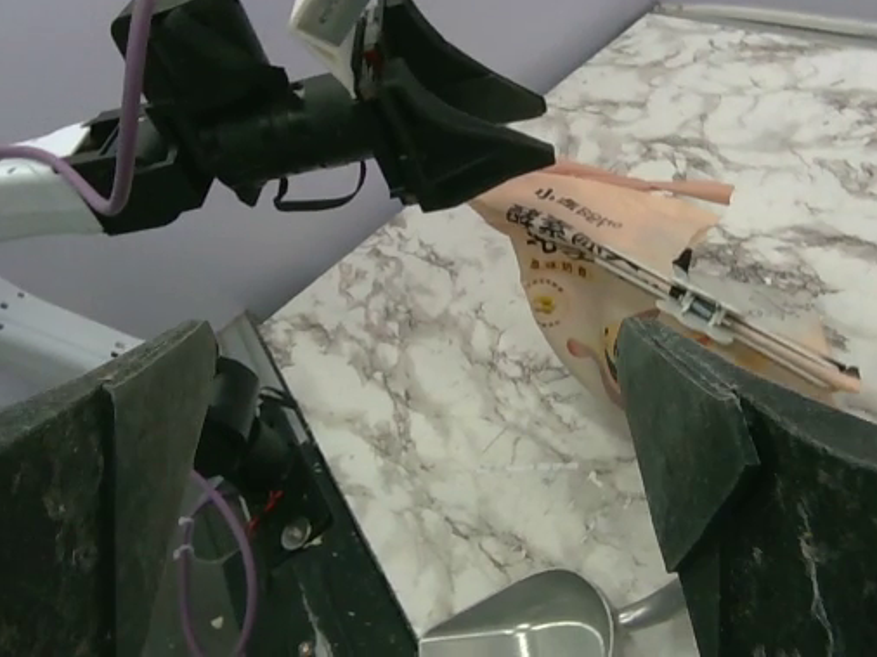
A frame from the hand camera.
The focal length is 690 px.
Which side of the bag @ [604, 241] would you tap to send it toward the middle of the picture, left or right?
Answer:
right
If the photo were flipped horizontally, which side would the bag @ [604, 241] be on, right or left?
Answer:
left
